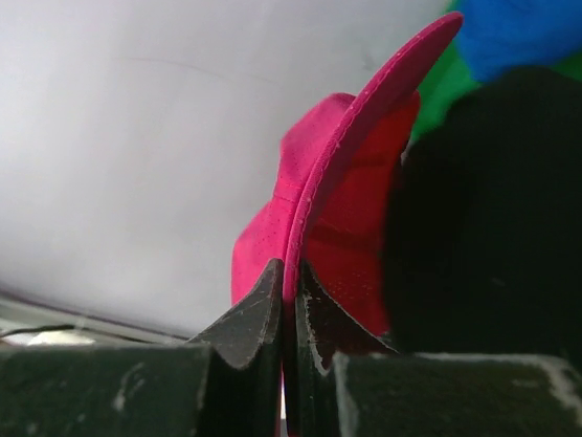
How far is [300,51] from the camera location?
22.42 inches

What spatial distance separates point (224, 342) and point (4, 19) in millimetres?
583

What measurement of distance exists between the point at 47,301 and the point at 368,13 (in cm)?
65.7

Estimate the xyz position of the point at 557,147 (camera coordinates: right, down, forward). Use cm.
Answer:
(10.6, -2.8, 15.8)

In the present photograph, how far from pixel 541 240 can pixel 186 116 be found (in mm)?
512

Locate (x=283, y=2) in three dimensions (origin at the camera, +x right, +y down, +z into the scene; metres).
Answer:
(-0.011, -0.286, 0.537)

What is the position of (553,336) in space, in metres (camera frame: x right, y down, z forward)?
(0.097, 0.044, 0.148)

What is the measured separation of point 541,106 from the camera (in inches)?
6.81

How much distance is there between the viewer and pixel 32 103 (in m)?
0.531

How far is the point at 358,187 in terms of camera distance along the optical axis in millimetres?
197

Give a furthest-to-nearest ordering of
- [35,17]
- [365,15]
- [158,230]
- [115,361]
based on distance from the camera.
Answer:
1. [158,230]
2. [365,15]
3. [35,17]
4. [115,361]

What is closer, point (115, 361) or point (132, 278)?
point (115, 361)

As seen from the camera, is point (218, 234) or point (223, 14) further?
point (218, 234)

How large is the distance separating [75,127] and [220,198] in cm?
22.0

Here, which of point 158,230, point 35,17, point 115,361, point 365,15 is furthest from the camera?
point 158,230

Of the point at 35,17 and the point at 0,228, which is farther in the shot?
the point at 0,228

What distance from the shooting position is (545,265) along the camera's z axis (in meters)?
0.150

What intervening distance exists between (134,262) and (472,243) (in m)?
0.592

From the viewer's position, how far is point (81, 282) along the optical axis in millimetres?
656

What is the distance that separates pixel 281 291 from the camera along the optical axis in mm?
110

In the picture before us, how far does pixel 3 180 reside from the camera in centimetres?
56.8

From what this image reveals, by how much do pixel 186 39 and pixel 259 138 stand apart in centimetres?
16.6

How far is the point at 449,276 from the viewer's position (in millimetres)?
175
